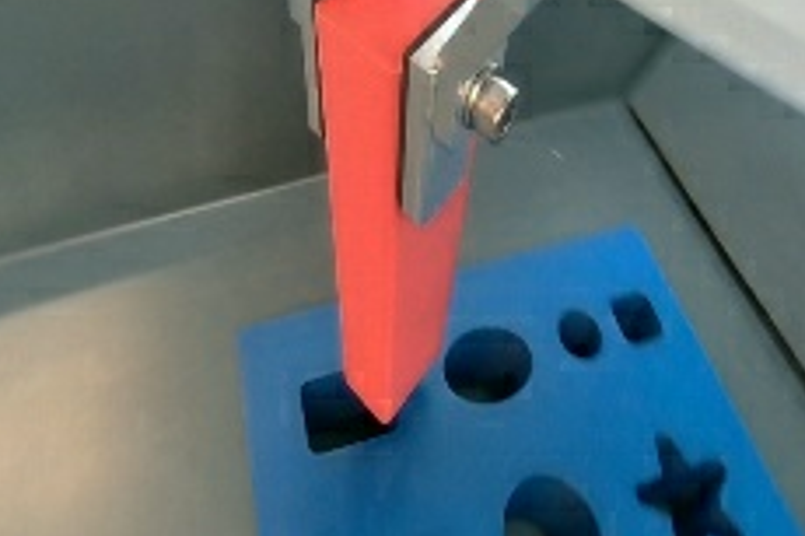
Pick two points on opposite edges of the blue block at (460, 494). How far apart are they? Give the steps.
Physical span ≈ 23.1 cm
Edge pixels: (259, 515), (760, 463)
Span in pixels = √((760 − 259)² + (515 − 463)²) = 504 px
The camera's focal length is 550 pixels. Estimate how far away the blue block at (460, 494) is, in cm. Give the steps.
Depth = focal length × physical span ÷ span in pixels = 550 × 23.1 ÷ 504 = 25.2 cm
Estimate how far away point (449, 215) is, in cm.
17.1
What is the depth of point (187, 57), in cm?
32.8
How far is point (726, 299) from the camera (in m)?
0.353
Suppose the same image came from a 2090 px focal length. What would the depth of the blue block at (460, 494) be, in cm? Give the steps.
Depth = focal length × physical span ÷ span in pixels = 2090 × 23.1 ÷ 504 = 95.8 cm
